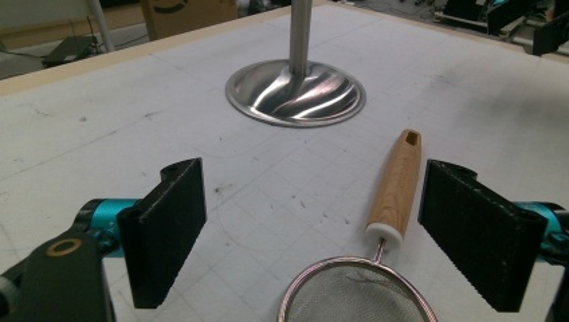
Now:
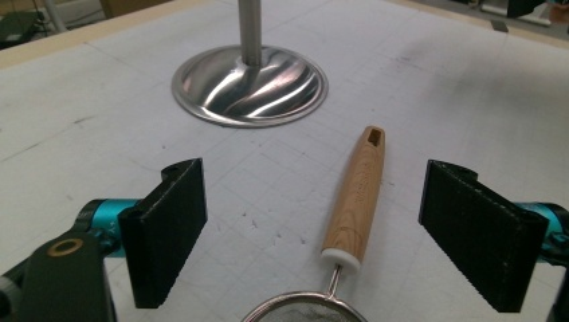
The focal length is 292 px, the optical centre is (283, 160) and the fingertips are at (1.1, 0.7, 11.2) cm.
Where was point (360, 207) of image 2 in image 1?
[401, 192]
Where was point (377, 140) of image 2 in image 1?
[414, 141]
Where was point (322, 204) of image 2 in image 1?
[364, 193]
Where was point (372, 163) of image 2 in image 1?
[410, 158]
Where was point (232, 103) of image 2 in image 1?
[279, 105]
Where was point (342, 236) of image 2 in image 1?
[386, 214]
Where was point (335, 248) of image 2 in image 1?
[380, 223]
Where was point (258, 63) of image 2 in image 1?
[303, 73]
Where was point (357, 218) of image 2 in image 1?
[399, 200]
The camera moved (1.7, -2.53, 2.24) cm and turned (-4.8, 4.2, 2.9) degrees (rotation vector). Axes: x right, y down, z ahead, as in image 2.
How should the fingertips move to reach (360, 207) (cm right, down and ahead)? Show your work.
In image 1: (401, 192)
Lens distortion: small
With the camera's turn undone = (401, 192) rotated by (4.8, -4.2, -2.9) degrees = (377, 162)
Shift in y = 162 - 207 = -45 px
Pixels from centre = 162 - 160 = 2 px
Depth = (focal length * move down - pixels from centre * move ahead) / shift = (292 * (-2.53) - 2 * 2.24) / (-45) = (-738.76 - 4.48) / (-45) = -743.24 / (-45) = 16.5 cm
Right of the camera = (x - centre x) * depth / focal length = (360 - 283) * 16.5 / 292 = 4.4 cm
Down from the camera = (y - centre y) * depth / focal length = (207 - 160) * 16.5 / 292 = 2.7 cm
Offset = (right, down, depth) - fingertips = (4.4, 2.7, 16.5) - (1.1, 0.7, 11.2) = (3.3, 2.0, 5.3) cm
Between the fingers? no
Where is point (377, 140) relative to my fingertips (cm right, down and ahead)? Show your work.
In image 1: (414, 141)
Lens distortion: small
With the camera's turn undone = (414, 141) rotated by (4.8, -4.2, -2.9) degrees = (388, 111)
Shift in y = 111 - 140 = -29 px
Pixels from centre = 111 - 160 = -49 px
Depth = (focal length * move down - pixels from centre * move ahead) / shift = (292 * (-2.53) - (-49) * 2.24) / (-29) = (-738.76 - (-109.76)) / (-29) = -629 / (-29) = 21.7 cm
Right of the camera = (x - centre x) * depth / focal length = (377 - 283) * 21.7 / 292 = 7.0 cm
Down from the camera = (y - centre y) * depth / focal length = (140 - 160) * 21.7 / 292 = -1.5 cm
Offset = (right, down, depth) - fingertips = (7.0, -1.5, 21.7) - (1.1, 0.7, 11.2) = (5.9, -2.2, 10.5) cm
Between the fingers? no
